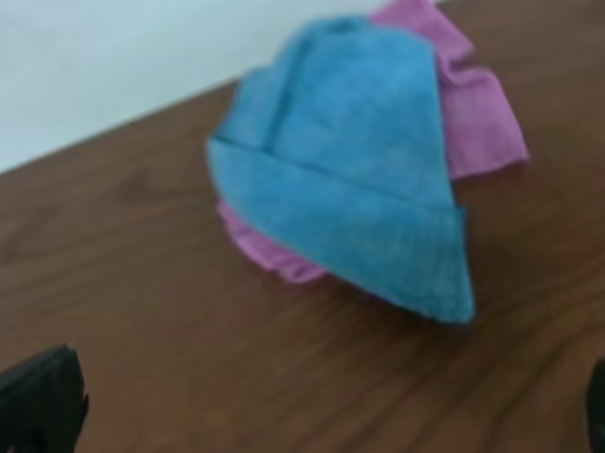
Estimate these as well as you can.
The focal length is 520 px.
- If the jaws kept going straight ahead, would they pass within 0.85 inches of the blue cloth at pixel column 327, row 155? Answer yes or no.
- No
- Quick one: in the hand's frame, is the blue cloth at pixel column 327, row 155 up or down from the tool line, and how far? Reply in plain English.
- The up/down move of the end effector in its own frame that lines it up with the blue cloth at pixel column 327, row 155 is 3.4 centimetres down.
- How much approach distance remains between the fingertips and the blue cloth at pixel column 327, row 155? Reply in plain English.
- The approach-axis offset between the TCP and the blue cloth at pixel column 327, row 155 is 22.8 centimetres.
